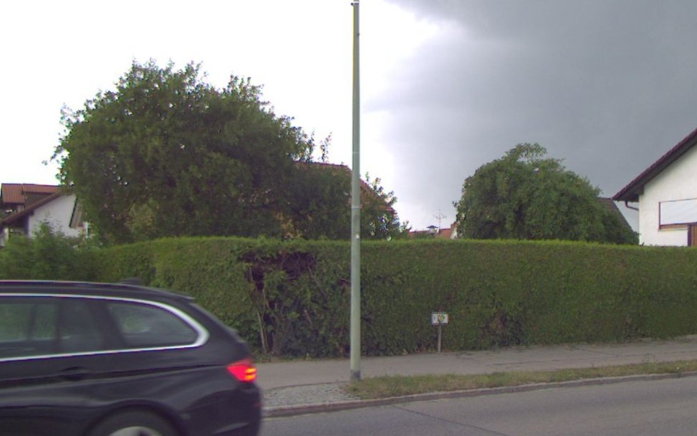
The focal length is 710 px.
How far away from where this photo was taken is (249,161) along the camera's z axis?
1797 centimetres

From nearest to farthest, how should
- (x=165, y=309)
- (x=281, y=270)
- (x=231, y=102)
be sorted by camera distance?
(x=165, y=309) < (x=281, y=270) < (x=231, y=102)

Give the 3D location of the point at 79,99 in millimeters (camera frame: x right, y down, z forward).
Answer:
(-6838, -2886, 18283)

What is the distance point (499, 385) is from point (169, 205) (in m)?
9.53

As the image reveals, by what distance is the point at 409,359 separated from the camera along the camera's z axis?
37.3 ft

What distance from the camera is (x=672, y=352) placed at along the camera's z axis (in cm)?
1274

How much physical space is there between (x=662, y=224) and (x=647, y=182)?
226 centimetres

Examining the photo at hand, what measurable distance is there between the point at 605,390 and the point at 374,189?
966cm

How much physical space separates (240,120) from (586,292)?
8701 millimetres

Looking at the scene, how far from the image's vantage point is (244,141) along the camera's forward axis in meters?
16.6

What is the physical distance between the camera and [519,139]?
23176 millimetres

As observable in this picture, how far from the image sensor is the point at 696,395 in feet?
29.1

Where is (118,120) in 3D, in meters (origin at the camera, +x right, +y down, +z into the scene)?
(-5.42, -2.18, 16.92)

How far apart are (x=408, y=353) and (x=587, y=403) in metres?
4.33

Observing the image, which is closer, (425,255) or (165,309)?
(165,309)

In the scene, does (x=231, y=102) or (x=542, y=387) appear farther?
(x=231, y=102)

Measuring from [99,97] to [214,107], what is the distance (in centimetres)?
347

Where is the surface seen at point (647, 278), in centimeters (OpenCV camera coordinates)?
(660, 130, 1561)

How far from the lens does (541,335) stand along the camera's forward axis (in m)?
14.7

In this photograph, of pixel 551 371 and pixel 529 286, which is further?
pixel 529 286

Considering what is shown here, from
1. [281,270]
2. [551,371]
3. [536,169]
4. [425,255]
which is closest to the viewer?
[551,371]

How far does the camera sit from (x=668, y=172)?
35.6 m

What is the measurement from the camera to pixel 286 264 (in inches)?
482
